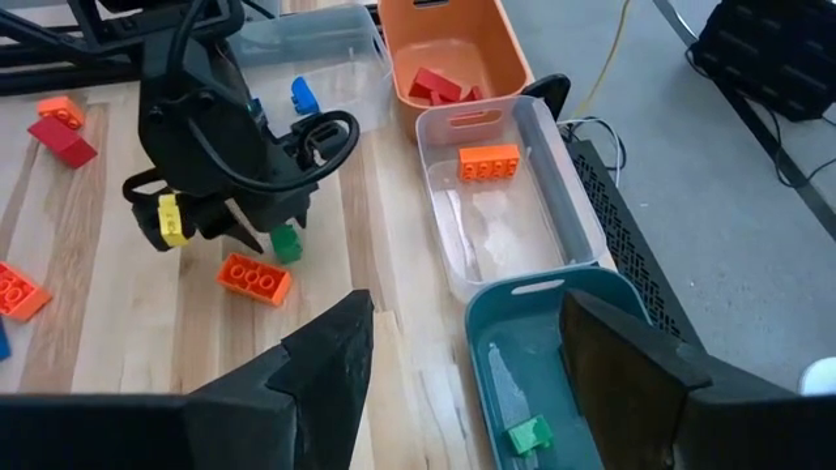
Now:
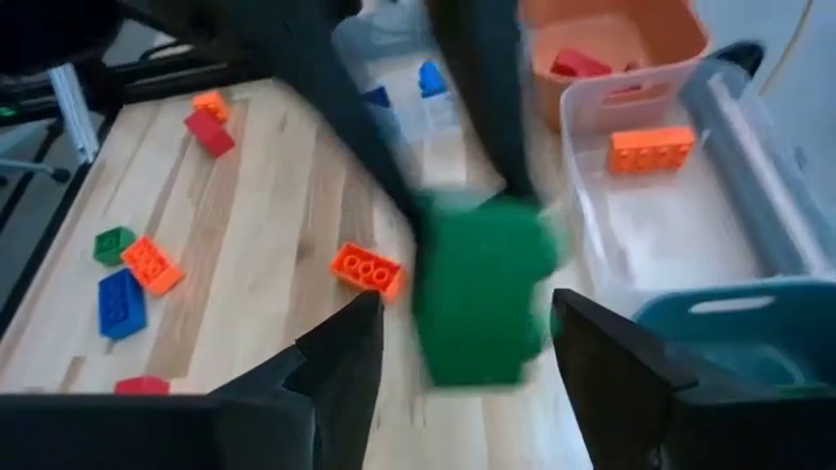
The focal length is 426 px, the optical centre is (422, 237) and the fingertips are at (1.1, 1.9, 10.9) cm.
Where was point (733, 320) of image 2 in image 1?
[537, 297]
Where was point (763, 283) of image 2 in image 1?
[560, 270]
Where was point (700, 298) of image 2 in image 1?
[518, 283]
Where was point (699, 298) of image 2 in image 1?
[514, 286]
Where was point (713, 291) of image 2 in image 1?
[526, 278]
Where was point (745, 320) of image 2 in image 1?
[548, 297]
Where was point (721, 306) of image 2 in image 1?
[531, 288]
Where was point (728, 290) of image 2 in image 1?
[536, 276]
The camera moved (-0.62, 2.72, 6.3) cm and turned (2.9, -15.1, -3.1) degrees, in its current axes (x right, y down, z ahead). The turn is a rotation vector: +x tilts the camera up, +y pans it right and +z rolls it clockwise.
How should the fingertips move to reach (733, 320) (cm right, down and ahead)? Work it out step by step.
Match in image 1: (537, 297)
Lens distortion: small
Corrected for the turn = (537, 297) rotated by (-2.9, 15.1, 3.1) degrees = (667, 338)
Disparity in x = 667 - 733 = -66 px
Pixels from centre = 667 - 422 = 245 px
Depth = (focal length * move right - pixels from centre * move ahead) / disparity = (426 * (-0.62) - 245 * 6.3) / (-66) = (-264.12 - 1543.5) / (-66) = -1807.62 / (-66) = 27.4 cm
Right of the camera ≈ 20.3 cm
Down from the camera ≈ 5.4 cm
From the fingertips = (right, down, depth) - fingertips = (20.3, 5.4, 27.4) - (1.1, 1.9, 10.9) = (19.2, 3.5, 16.5) cm
Between the fingers? no
